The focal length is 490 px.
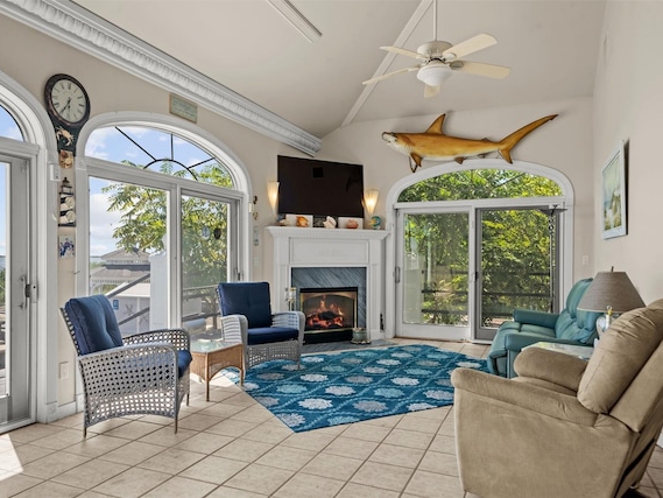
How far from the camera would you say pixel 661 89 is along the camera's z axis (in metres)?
3.17

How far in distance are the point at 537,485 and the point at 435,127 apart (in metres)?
5.15

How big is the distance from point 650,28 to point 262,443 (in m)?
3.82

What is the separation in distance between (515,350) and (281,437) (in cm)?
191

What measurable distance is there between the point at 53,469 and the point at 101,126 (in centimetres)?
261

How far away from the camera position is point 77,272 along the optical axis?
384 centimetres

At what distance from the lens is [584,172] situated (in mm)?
5970

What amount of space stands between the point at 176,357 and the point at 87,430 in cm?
80

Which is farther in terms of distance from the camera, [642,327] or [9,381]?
[9,381]

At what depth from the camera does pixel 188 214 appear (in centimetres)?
519

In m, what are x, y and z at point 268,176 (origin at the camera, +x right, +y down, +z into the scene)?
(-0.80, -0.92, 6.29)

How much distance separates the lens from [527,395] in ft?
7.13

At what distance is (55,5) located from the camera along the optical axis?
11.4 feet

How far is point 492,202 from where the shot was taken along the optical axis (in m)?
6.52

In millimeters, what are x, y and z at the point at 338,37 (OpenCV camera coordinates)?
(74, -2193, 5140)

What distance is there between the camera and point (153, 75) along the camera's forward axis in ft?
14.6

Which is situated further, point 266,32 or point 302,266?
point 302,266

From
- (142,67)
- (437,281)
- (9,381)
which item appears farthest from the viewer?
(437,281)

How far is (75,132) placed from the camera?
3796 mm

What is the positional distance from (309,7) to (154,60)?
4.85 ft

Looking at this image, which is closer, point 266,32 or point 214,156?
point 266,32

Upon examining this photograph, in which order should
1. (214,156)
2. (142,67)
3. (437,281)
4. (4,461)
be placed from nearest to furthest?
1. (4,461)
2. (142,67)
3. (214,156)
4. (437,281)

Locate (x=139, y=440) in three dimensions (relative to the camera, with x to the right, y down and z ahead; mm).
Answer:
(-1251, 1244, 3245)
